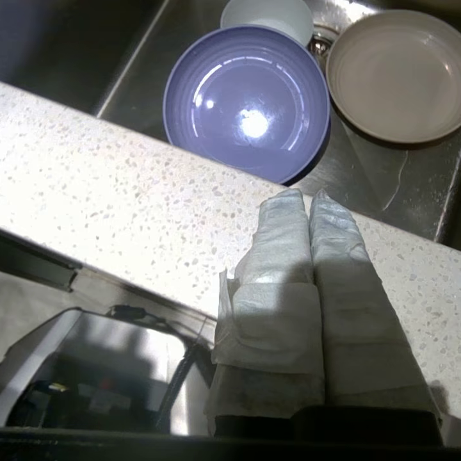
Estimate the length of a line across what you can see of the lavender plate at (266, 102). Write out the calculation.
Physical size ≈ 19.3 cm
Endpoints: (172, 69), (328, 125)
Apparent size = √((328 − 172)² + (125 − 69)²) = 166 px
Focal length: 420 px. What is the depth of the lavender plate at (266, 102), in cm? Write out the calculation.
Depth = focal length × physical size ÷ apparent size = 420 × 19.3 ÷ 166 = 48.8 cm
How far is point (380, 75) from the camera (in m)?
0.548
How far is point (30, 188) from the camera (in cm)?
28.5
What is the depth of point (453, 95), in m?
0.534
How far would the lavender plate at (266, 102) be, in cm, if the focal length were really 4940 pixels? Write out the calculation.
Depth = focal length × physical size ÷ apparent size = 4940 × 19.3 ÷ 166 = 574.3 cm
